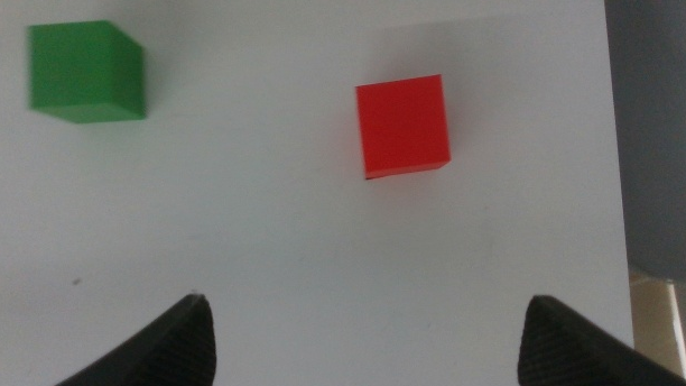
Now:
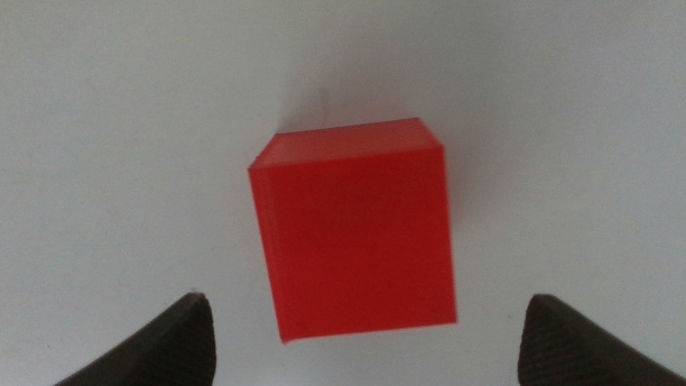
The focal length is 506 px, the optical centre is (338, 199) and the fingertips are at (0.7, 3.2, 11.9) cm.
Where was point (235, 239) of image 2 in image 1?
[335, 162]
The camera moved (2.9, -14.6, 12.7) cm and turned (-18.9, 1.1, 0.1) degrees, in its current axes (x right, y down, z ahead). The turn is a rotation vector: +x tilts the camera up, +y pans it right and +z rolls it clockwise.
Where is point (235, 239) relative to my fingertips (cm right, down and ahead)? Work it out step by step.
Same point in image 1: (335, 162)
Lens distortion: small
Corrected for the turn = (335, 162) rotated by (18.9, -1.1, -0.1) degrees = (324, -17)
Disparity in y = -17 − 239 = -256 px
Pixels from centre = -17 − 199 = -216 px
Depth = (focal length × move down − pixels from centre × move ahead) ÷ disparity = (506 × (-14.6) − (-216) × 12.7) ÷ (-256) = (-7387.6 − (-2743.2)) ÷ (-256) = -4644.4 ÷ (-256) = 18.1 cm
Right of the camera = (x − centre x) × depth ÷ focal length = (235 − 338) × 18.1 ÷ 506 = -3.7 cm
Down from the camera = (y − centre y) × depth ÷ focal length = (239 − 199) × 18.1 ÷ 506 = 1.4 cm
From the fingertips = (right, down, depth) − fingertips = (-3.7, 1.4, 18.1) − (0.7, 3.2, 11.9) = (-4.4, -1.8, 6.2) cm
Would the fingertips close on that exact spot? no
